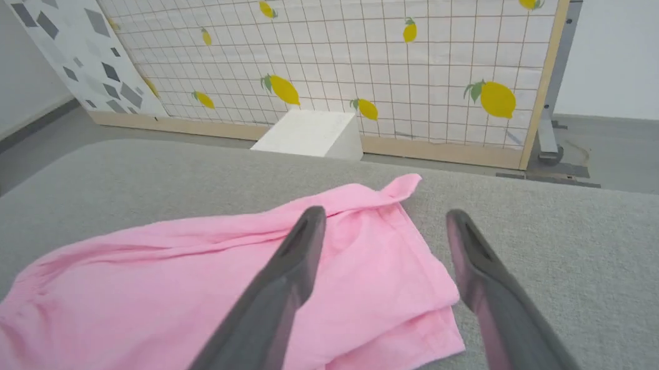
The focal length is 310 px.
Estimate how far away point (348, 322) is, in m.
0.188
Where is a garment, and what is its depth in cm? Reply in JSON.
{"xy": [375, 276], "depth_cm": 21.1}
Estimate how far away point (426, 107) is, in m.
0.803
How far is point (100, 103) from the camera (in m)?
1.284
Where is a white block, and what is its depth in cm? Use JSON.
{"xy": [308, 135], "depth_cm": 82.9}
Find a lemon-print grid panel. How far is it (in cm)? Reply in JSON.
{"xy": [375, 40], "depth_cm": 72.9}
